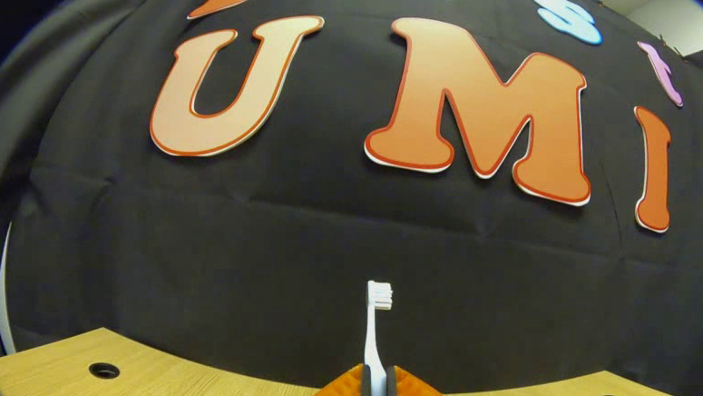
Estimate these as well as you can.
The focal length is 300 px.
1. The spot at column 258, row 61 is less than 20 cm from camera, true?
no
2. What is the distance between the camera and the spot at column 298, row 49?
around 41.7 cm
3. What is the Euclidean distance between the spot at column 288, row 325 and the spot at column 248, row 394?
around 15.1 cm
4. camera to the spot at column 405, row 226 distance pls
around 38.5 cm
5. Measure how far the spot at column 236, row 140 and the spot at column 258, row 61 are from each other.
around 16.2 cm
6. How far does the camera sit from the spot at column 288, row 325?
around 37.3 cm
